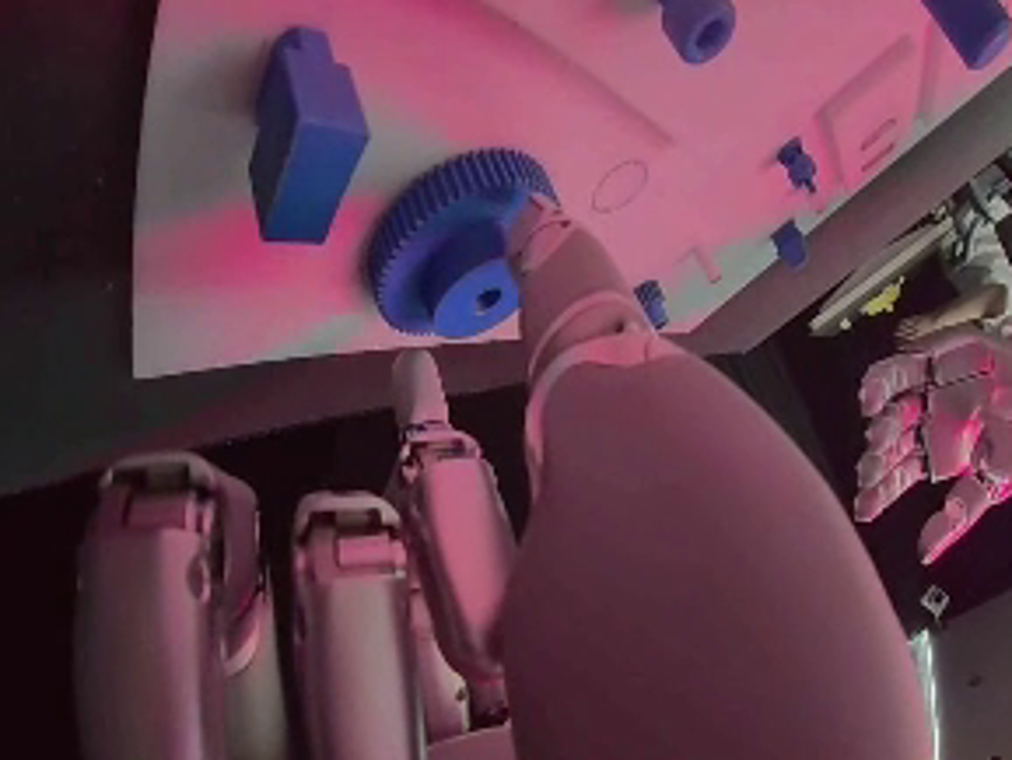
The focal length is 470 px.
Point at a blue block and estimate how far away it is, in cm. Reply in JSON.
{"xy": [306, 134], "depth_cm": 5.8}
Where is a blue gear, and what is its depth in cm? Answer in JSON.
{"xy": [456, 239], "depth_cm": 12.0}
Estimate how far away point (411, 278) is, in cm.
12.3
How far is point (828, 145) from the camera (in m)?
0.201
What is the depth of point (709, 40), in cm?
7.8
